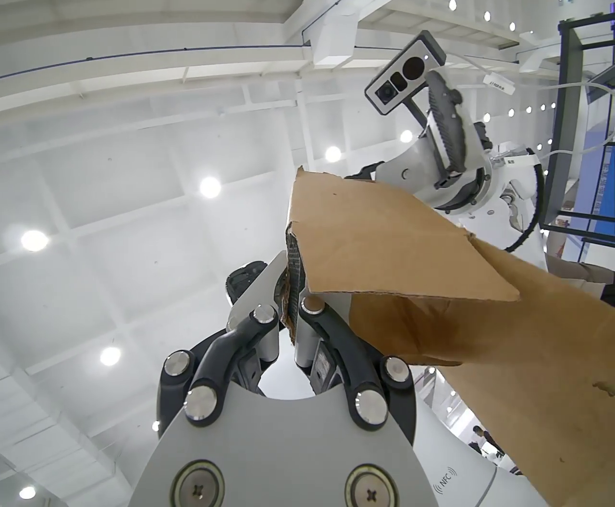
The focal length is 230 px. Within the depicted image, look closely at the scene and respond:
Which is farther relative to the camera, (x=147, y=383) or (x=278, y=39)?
(x=147, y=383)

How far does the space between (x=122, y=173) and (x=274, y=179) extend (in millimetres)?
2067

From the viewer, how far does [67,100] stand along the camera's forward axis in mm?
2599

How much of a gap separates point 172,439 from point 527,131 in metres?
7.473

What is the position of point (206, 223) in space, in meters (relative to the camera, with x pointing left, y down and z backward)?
(1.367, -0.426, -3.519)

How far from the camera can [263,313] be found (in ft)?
0.283

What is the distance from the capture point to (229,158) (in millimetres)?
3403

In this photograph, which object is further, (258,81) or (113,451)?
(113,451)

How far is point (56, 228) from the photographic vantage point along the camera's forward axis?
2937 mm

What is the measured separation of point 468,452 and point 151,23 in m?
4.223

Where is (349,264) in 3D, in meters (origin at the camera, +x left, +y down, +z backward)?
(-0.021, 0.006, -0.091)

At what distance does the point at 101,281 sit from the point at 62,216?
100.0 centimetres

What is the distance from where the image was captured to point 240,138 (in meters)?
3.368

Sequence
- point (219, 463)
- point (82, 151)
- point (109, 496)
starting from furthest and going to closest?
point (109, 496) > point (82, 151) > point (219, 463)

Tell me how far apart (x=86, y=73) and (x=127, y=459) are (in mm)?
6093

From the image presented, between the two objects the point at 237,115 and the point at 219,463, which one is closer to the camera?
the point at 219,463

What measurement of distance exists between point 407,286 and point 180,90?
3896 millimetres

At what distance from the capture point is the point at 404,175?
0.628 ft

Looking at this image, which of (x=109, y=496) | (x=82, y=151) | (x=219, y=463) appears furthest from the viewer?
(x=109, y=496)

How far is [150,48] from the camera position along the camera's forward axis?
2574 mm

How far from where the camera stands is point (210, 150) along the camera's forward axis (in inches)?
129.76

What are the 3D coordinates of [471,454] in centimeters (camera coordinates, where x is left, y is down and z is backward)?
(-24.3, 27.9, -29.1)

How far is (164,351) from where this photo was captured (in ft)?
12.440
